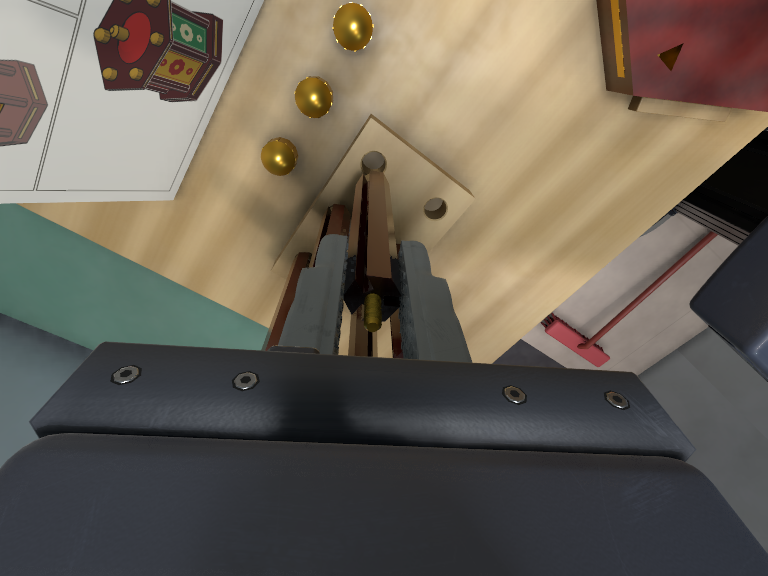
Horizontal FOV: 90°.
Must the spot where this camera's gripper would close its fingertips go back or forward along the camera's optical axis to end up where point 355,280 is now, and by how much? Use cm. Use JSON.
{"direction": "back", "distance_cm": 2.9}

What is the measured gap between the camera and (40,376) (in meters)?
0.38

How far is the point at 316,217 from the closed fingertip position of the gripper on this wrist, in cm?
15.4

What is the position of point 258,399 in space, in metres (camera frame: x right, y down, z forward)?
(-0.022, 0.019, 0.066)

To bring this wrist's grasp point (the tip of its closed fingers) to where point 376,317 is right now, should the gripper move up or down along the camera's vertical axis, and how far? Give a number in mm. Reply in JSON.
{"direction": "down", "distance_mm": 22}

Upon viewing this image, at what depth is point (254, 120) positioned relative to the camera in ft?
0.93

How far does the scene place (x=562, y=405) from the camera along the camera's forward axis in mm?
72

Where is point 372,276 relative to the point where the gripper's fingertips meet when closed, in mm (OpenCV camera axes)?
(1, 9, -30)

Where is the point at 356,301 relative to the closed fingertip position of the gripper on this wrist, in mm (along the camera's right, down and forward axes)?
(-5, 18, -25)

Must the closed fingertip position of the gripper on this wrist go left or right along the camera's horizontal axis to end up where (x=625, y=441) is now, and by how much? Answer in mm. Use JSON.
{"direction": "right", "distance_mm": 47}

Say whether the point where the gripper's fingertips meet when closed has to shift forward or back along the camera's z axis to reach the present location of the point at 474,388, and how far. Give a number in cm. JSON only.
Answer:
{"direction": "back", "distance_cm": 9.0}

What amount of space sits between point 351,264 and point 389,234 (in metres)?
0.03

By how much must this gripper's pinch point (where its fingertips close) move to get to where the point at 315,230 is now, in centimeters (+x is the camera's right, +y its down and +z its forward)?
(-5.1, -3.4, 14.6)

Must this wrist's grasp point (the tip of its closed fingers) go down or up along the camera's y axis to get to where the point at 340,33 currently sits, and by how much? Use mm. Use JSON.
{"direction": "up", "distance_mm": 147}

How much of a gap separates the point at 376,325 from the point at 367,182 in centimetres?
14.5

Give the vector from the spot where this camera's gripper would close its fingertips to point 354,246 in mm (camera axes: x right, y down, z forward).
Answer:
(-7, -5, -3)

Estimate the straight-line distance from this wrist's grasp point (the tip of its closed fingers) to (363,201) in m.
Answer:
0.06

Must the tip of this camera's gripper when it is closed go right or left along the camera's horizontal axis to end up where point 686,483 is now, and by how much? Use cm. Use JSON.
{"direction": "right", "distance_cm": 5.2}

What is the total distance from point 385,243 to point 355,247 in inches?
0.49

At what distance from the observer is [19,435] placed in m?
0.34
